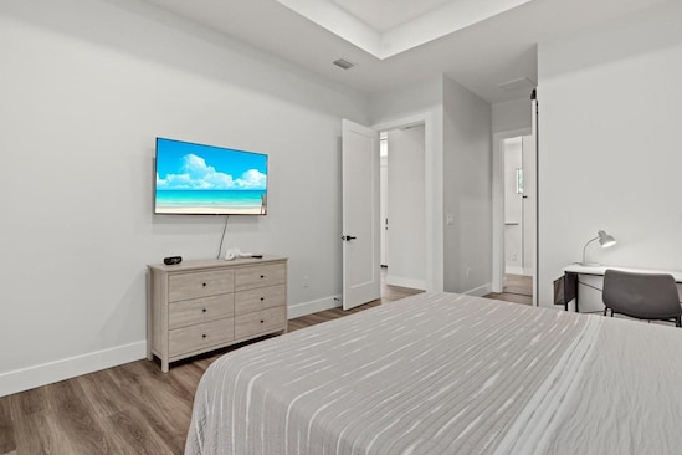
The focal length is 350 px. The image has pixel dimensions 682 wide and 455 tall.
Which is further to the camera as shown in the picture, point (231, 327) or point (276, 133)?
point (276, 133)

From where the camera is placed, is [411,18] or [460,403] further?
[411,18]

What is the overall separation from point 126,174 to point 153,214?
1.20 feet

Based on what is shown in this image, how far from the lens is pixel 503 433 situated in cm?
79

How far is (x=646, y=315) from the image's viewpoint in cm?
251

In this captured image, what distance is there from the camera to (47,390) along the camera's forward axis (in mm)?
2240

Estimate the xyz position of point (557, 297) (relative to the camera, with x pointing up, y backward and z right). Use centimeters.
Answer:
(-62, -322, 192)

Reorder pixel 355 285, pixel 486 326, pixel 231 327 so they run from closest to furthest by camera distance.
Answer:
pixel 486 326 → pixel 231 327 → pixel 355 285

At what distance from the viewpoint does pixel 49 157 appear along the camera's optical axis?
2.32 metres

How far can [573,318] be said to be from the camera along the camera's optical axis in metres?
1.74

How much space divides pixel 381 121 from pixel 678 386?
166 inches

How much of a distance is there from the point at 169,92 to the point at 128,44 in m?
0.43

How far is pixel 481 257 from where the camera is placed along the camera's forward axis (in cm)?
513

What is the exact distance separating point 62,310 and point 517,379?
2.79 meters

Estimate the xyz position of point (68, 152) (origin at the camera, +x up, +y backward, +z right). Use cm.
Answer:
(53, -239, -191)

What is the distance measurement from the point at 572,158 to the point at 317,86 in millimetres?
2757

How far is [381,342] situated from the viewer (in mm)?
1362

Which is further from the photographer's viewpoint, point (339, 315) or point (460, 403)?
point (339, 315)

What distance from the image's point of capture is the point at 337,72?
415 cm

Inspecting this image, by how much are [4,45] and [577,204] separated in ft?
15.0

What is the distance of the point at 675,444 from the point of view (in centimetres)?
75

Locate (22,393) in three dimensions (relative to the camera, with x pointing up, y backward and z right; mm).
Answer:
(-1055, -2204, -2029)

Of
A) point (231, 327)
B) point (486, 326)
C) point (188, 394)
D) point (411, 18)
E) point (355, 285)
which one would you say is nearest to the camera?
point (486, 326)
